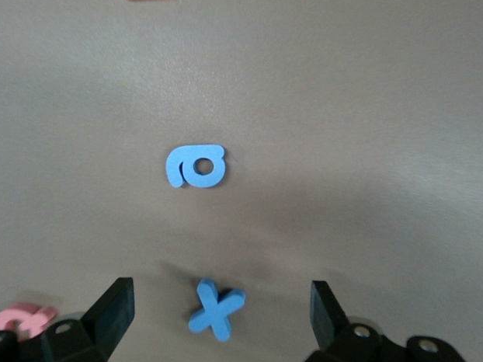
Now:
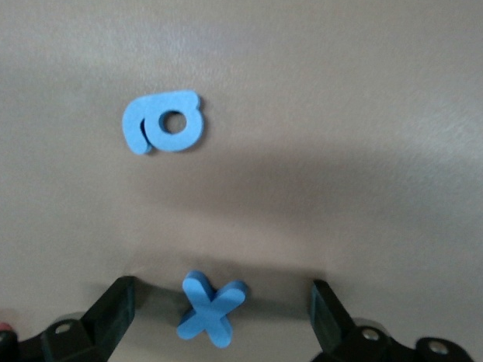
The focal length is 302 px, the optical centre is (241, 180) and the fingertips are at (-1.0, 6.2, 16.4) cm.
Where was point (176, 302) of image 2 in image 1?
[190, 301]
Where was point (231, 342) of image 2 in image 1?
[230, 337]
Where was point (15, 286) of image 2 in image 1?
[64, 278]
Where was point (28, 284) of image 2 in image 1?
[74, 277]
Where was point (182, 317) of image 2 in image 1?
[193, 314]
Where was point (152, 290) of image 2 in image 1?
[171, 291]
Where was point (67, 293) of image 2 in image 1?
[104, 287]
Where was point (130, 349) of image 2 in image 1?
[147, 337]
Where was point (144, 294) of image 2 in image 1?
[164, 293]
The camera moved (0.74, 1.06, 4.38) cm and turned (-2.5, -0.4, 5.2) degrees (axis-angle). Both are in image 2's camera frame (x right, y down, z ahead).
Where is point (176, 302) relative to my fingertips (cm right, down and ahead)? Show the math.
In image 1: (190, 301)
Lens distortion: small
Without the rotation = (190, 301) rotated by (2.5, 0.4, -5.2) degrees = (203, 290)
Shift in x = 203 - 176 = 27 px
Pixels from centre = 203 - 241 = -38 px
Depth = (focal length * move right - pixels from centre * move ahead) / shift = (302 * 0.74 - (-38) * 4.38) / 27 = (223.48 - (-166.44)) / 27 = 389.92 / 27 = 14.4 cm
Right of the camera = (x - centre x) * depth / focal length = (176 - 241) * 14.4 / 302 = -3.1 cm
Down from the camera = (y - centre y) * depth / focal length = (302 - 180) * 14.4 / 302 = 5.8 cm
From the fingertips = (right, down, depth) - fingertips = (-3.1, 5.8, 14.4) - (-1.0, 6.2, 16.4) = (-2.1, -0.4, -2.0) cm
Would closing now pinch that exact spot? maybe
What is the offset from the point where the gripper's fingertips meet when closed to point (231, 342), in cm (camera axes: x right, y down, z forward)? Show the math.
In image 1: (230, 337)
Lens distortion: small
Without the rotation = (230, 337) rotated by (2.5, 0.4, -5.2) degrees = (246, 321)
Shift in y = 321 - 342 = -21 px
Pixels from centre = 321 - 180 = 141 px
Depth = (focal length * move down - pixels from centre * move ahead) / shift = (302 * 1.06 - 141 * 4.38) / (-21) = (320.12 - 617.58) / (-21) = -297.46 / (-21) = 14.2 cm
Right of the camera = (x - centre x) * depth / focal length = (231 - 241) * 14.2 / 302 = -0.5 cm
Down from the camera = (y - centre y) * depth / focal length = (342 - 180) * 14.2 / 302 = 7.6 cm
From the fingertips = (right, down, depth) - fingertips = (-0.5, 7.6, 14.2) - (-1.0, 6.2, 16.4) = (0.5, 1.4, -2.2) cm
Would closing now pinch that exact spot? maybe
